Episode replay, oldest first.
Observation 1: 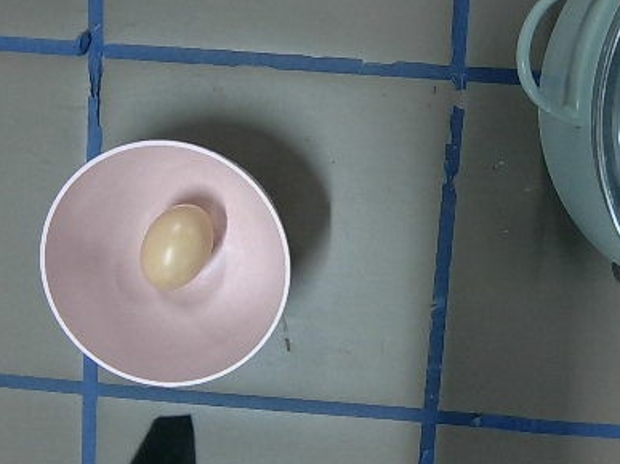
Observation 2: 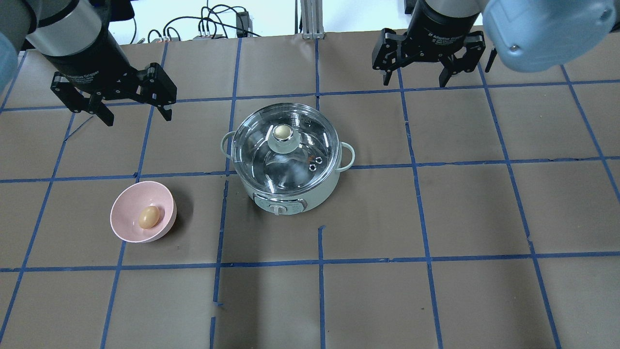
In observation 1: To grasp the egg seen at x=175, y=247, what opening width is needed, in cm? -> The egg seen at x=175, y=247: about 4.5 cm.
